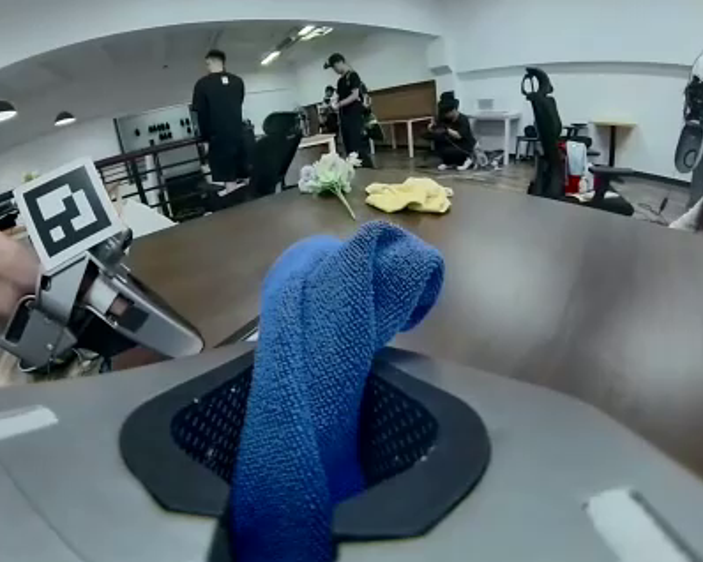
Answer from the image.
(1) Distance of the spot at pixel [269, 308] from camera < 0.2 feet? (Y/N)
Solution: N
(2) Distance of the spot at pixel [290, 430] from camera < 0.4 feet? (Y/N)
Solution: Y
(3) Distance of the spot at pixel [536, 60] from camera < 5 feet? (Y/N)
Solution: N
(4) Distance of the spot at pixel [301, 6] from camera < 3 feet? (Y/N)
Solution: N
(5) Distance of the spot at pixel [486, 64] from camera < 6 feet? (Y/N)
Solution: N
